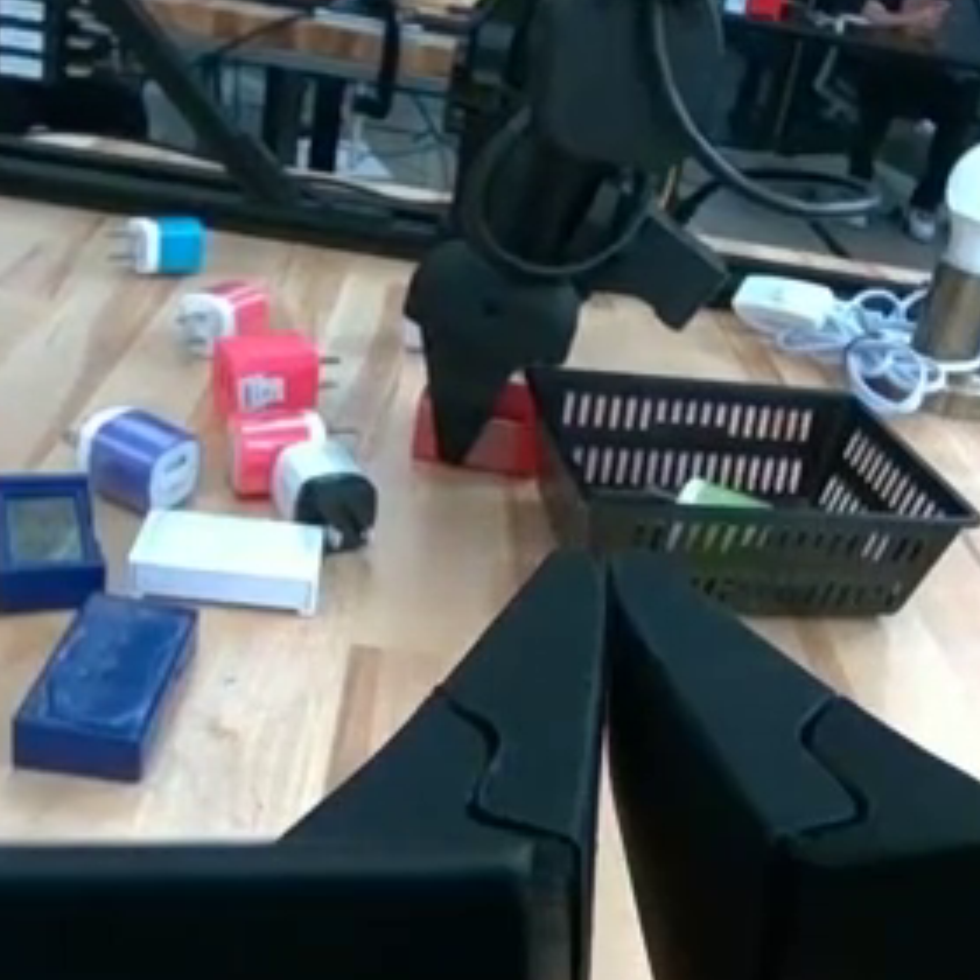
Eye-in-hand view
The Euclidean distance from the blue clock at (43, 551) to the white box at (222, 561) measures 5.7 centimetres.
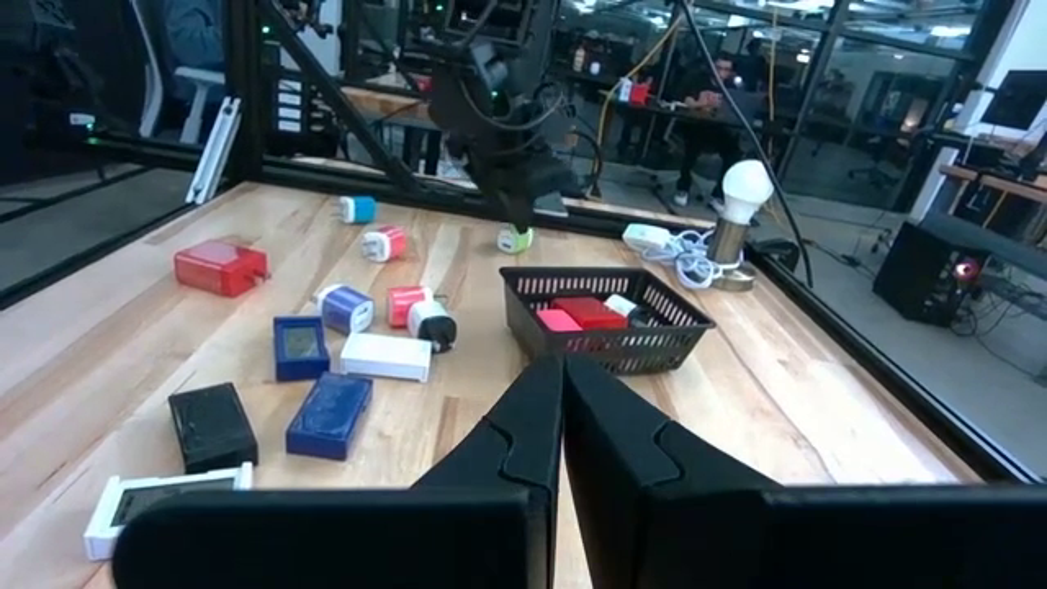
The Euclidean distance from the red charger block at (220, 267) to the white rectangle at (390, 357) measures 17.8 centimetres.
